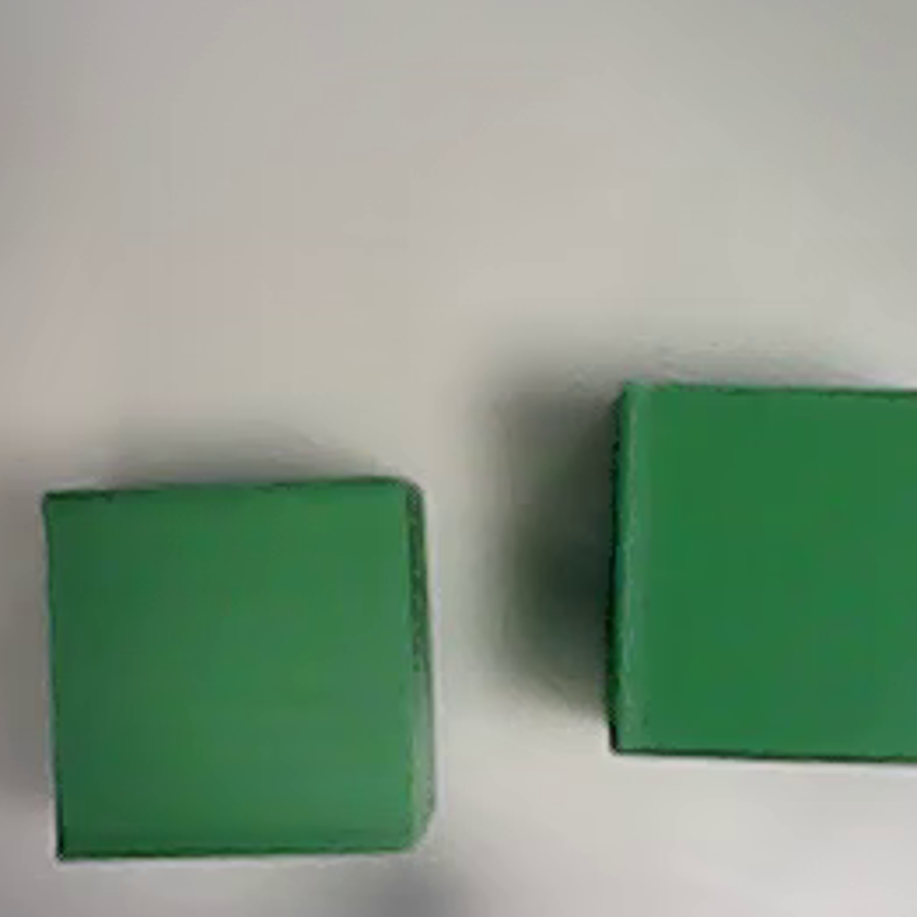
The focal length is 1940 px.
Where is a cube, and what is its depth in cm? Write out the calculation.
Pixel: (239, 628)
Endpoints: (54, 675), (428, 663)
Size in pixels = √((428 − 54)² + (675 − 663)²) = 374 px
Real size ≈ 2.1 cm
Distance from the camera = focal length × real size / size in pixels = 1940 × 2.1 / 374 = 10.9 cm
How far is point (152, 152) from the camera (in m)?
0.13
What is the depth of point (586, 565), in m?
0.12
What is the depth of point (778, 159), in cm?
12.2
